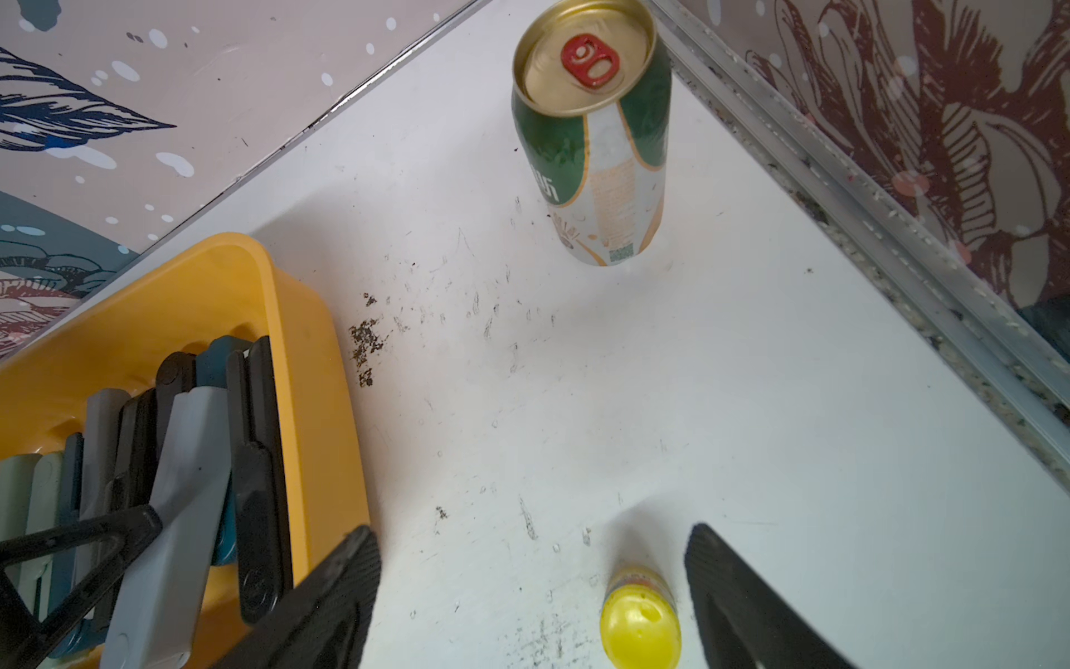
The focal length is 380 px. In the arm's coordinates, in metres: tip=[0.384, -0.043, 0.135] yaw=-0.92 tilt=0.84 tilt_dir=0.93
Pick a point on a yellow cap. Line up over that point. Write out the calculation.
Yellow cap: pixel (641, 625)
Spot straight below the gripper: (600, 504)
Offset right in the image ≈ 0.019 m
Offset up in the image ≈ -0.041 m
Image right, in the arm's axes = (cos(yaw), sin(yaw)) = (cos(-0.92), sin(-0.92)) = (0.606, -0.796)
Image up, in the arm's axes = (-sin(yaw), cos(yaw)) = (0.796, 0.606)
Move = offset right × image right + offset up × image up = 0.019 × (0.606, -0.796) + (-0.041) × (0.796, 0.606) = (-0.021, -0.040) m
Target = tip + move = (0.384, -0.043) + (-0.021, -0.040) = (0.363, -0.083) m
Length of the move = √((-0.021)² + (-0.040)²) = 0.045 m
Lined up before moving (within 0.02 m)? 0.045 ≥ 0.02, so no
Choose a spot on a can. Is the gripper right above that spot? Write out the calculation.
Can: pixel (592, 73)
Spot straight below the gripper: (600, 504)
Offset right in the image ≈ 0.020 m, ignoring height (the point only appears left of the landing spot because of the viewpoint)
Offset up in the image ≈ 0.145 m
Image right, in the arm's axes = (cos(yaw), sin(yaw)) = (cos(-0.92), sin(-0.92)) = (0.606, -0.796)
Image up, in the arm's axes = (-sin(yaw), cos(yaw)) = (0.796, 0.606)
Move = offset right × image right + offset up × image up = 0.020 × (0.606, -0.796) + 0.145 × (0.796, 0.606) = (0.128, 0.072) m
Target = tip + move = (0.384, -0.043) + (0.128, 0.072) = (0.512, 0.029) m
Length of the move = √(0.128² + 0.072²) = 0.147 m
Lined up (within 0.02 m)? 0.147 ≥ 0.02, so no
